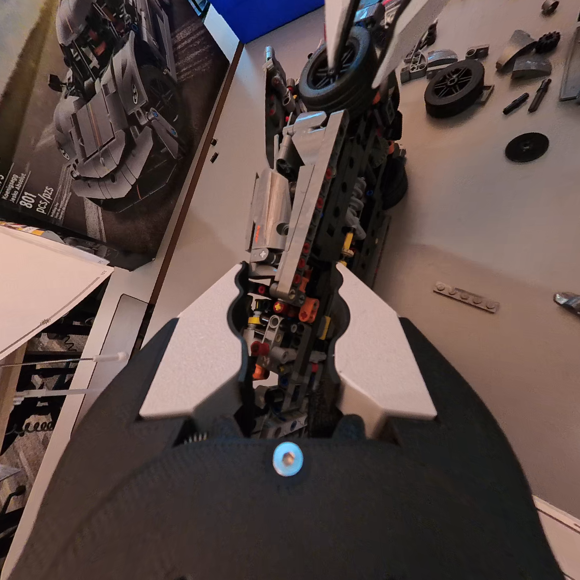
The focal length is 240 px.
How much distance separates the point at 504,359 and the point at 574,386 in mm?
33

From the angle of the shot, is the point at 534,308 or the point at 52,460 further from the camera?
the point at 52,460

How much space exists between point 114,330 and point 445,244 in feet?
1.624

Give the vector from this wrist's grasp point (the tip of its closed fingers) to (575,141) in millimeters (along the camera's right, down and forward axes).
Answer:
(200, -89, 19)

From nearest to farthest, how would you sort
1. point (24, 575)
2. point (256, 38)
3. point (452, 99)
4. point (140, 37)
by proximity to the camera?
point (24, 575) < point (452, 99) < point (140, 37) < point (256, 38)

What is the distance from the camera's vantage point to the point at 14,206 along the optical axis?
0.887 ft

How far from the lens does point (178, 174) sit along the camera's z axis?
41.0 cm

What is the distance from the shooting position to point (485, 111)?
0.673 ft

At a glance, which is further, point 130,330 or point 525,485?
point 130,330

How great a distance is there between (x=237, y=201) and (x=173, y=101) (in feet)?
0.667

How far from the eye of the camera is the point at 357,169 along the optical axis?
154 millimetres

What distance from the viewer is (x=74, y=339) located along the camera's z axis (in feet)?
5.840

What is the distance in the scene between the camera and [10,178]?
0.865 feet

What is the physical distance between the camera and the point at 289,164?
14.6cm

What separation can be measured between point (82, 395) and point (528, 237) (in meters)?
0.626

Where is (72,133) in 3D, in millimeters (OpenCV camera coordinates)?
(-263, -190, 295)

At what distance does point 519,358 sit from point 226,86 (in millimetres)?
549

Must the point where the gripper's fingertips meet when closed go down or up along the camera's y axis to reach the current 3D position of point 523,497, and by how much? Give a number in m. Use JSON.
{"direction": "down", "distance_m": 0.056}

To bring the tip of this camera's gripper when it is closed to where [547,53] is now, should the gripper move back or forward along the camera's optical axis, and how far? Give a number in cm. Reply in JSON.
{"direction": "forward", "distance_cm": 4.0}

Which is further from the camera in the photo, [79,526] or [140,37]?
[140,37]

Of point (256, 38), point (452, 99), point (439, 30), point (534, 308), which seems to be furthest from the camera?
point (256, 38)

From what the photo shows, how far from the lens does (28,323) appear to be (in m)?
0.177

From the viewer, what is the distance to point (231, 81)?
42.2 centimetres

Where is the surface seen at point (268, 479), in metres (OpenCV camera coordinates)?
(-0.004, 0.036, 0.046)

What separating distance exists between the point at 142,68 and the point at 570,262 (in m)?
0.513

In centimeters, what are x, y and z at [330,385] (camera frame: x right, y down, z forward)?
(2.8, 6.7, 17.2)

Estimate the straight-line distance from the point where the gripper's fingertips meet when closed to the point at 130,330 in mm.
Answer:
364
